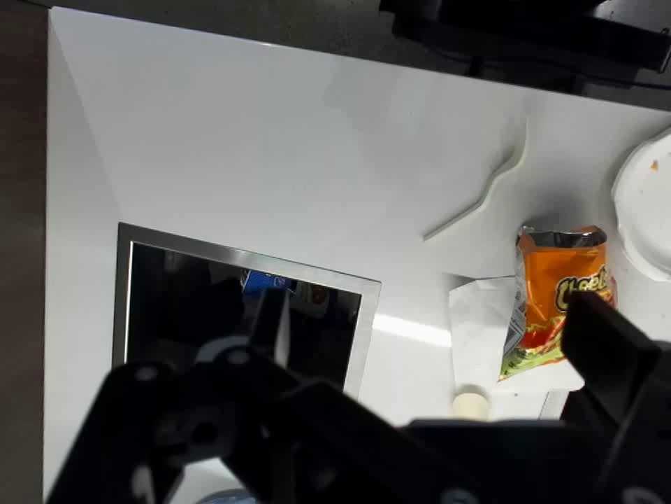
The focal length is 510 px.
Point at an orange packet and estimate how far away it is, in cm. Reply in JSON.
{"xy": [562, 257], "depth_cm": 40.4}
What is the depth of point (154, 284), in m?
0.567
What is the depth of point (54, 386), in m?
0.632
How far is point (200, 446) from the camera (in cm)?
11.4
